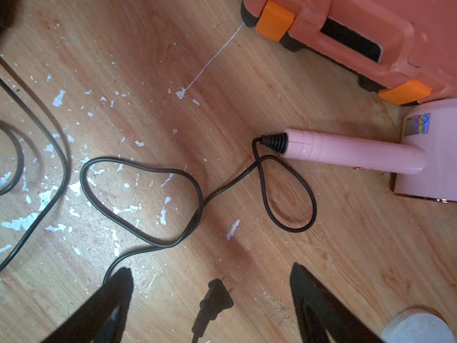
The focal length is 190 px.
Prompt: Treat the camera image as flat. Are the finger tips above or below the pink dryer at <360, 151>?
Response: Below.

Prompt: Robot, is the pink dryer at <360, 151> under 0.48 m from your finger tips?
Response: Yes.

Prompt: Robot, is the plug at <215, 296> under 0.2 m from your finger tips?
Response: Yes.

